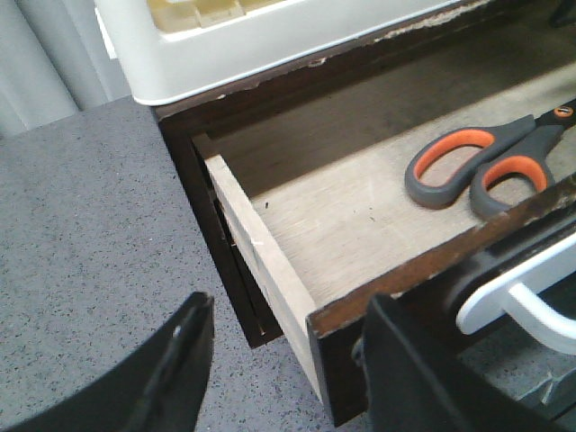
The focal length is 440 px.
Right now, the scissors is 221 mm from the gripper tips.
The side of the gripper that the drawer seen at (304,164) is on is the right.
